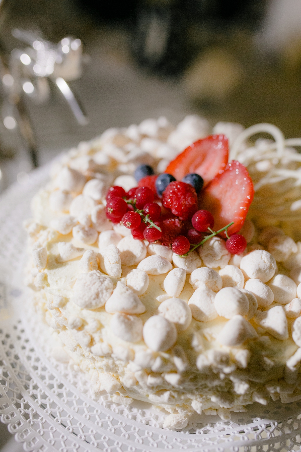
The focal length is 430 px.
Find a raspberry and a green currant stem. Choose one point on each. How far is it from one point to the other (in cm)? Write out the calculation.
Raspberry: pixel (180, 199), depth: about 21.3 cm
Green currant stem: pixel (208, 238), depth: about 20.6 cm
Gap in the image plane: about 2.3 cm
Depth gap = 21.3 - 20.6 = 0.7 cm
Total distance = sqrt(gap in the image plane^2 + depth gap^2) = sqrt(2.3^2 + 0.7^2) = 2.4 cm
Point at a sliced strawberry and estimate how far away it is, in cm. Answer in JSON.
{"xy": [229, 197], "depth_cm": 22.8}
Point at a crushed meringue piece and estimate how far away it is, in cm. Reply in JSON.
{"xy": [92, 290], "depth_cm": 19.6}
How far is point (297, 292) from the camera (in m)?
0.21
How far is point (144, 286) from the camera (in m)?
0.20
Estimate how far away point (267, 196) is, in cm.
25.1
